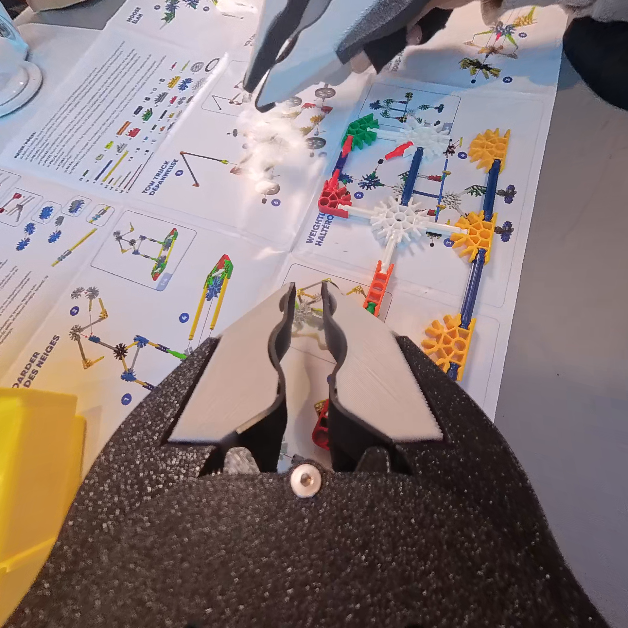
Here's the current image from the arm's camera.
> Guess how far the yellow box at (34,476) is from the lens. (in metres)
0.112 metres
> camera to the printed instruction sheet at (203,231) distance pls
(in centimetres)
19.6 centimetres
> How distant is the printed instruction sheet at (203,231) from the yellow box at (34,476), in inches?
6.3 inches
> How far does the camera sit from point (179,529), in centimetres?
4.5 centimetres
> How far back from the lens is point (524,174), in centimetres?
18.6 centimetres
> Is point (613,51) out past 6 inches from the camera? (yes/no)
yes
